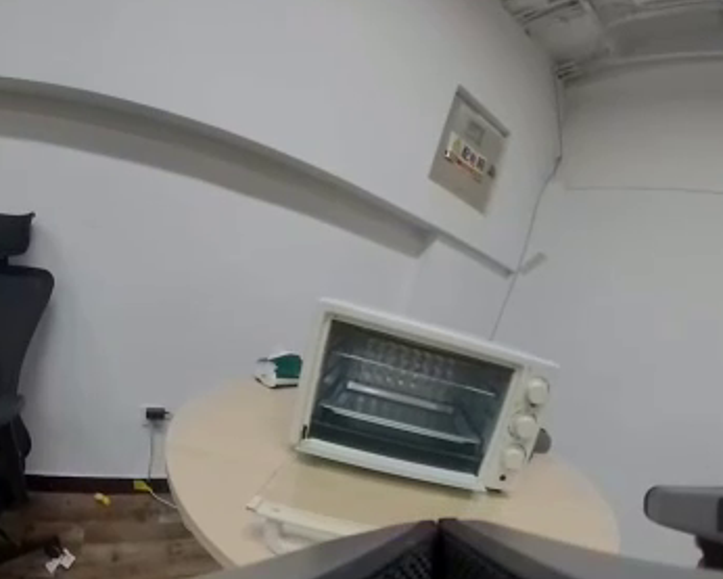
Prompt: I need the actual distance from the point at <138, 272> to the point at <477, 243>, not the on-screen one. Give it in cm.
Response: 155.3 centimetres or so.

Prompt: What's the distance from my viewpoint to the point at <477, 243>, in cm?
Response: About 168.4 centimetres from the camera.

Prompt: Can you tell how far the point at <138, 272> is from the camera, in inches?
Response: I'd estimate 42.5 inches.

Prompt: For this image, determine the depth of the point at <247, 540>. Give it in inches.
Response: 10.9 inches, roughly.

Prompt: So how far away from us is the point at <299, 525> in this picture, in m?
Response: 0.264 metres, roughly.

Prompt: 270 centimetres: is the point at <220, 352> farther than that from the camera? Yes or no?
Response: No

